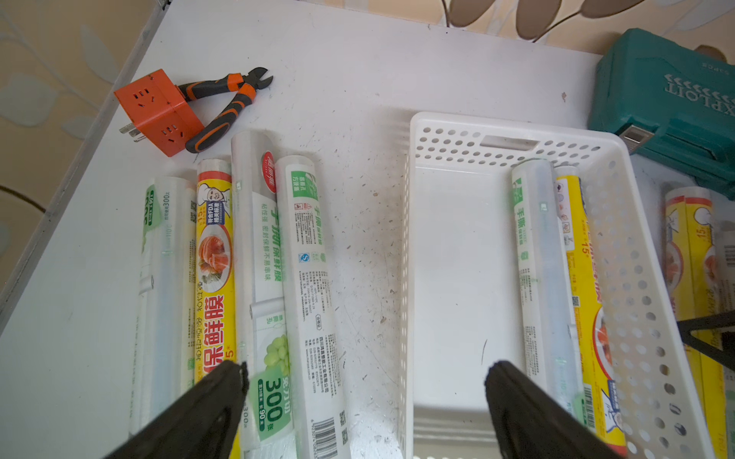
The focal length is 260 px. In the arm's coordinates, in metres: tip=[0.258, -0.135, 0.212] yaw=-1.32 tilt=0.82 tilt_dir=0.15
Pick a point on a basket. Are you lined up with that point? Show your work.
Basket: pixel (460, 298)
Spot straight below the gripper: (346, 342)
Offset right in the image ≈ 0.137 m
Offset up in the image ≈ 0.046 m
Image right, in the arm's axes = (cos(yaw), sin(yaw)) = (cos(-1.32), sin(-1.32)) = (0.248, -0.969)
Image up, in the arm's axes = (-sin(yaw), cos(yaw)) = (0.969, 0.248)
Move = offset right * image right + offset up * image up = 0.137 * (0.248, -0.969) + 0.046 * (0.969, 0.248) = (0.079, -0.121) m
Goal = tip + move = (0.258, -0.135) + (0.079, -0.121) = (0.337, -0.256) m
Distance to move = sqrt(0.079^2 + (-0.121)^2) = 0.145 m
Lined up (within 0.02 m)? 0.145 >= 0.02, so no
